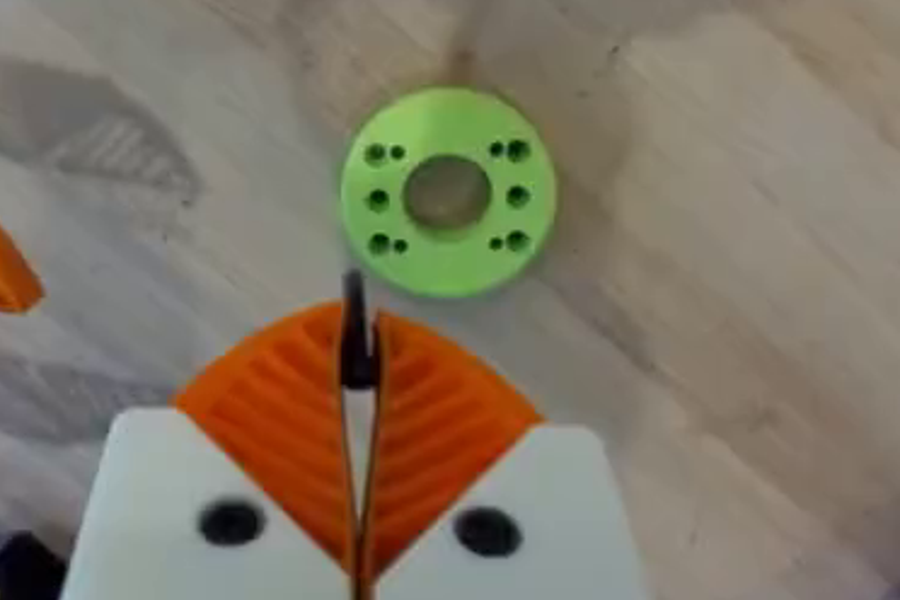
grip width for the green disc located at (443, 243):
8.8 centimetres
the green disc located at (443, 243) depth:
37.6 centimetres
